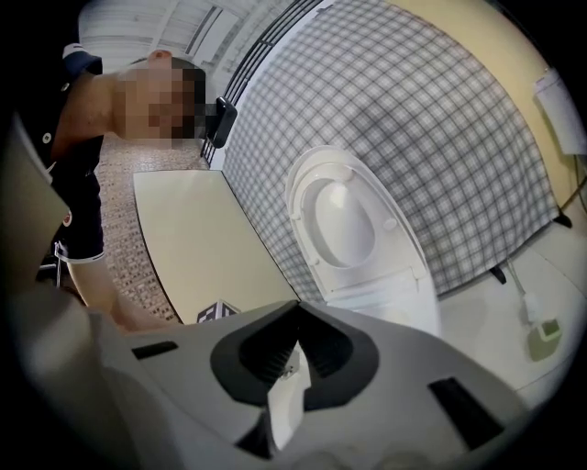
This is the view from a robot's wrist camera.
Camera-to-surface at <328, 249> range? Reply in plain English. 52.1 cm from the camera.
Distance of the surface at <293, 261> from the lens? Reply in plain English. Roughly 106.2 cm from the viewpoint.
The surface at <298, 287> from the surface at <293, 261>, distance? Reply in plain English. Estimated: 28.9 cm.
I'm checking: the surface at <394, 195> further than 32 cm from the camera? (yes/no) yes
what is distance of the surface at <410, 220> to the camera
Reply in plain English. Estimated at 49.4 cm.
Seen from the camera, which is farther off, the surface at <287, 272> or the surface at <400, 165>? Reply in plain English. Farther: the surface at <287, 272>
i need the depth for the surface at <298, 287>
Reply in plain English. 117.6 cm, roughly.
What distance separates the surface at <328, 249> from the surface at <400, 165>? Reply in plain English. The distance is about 45.2 cm.
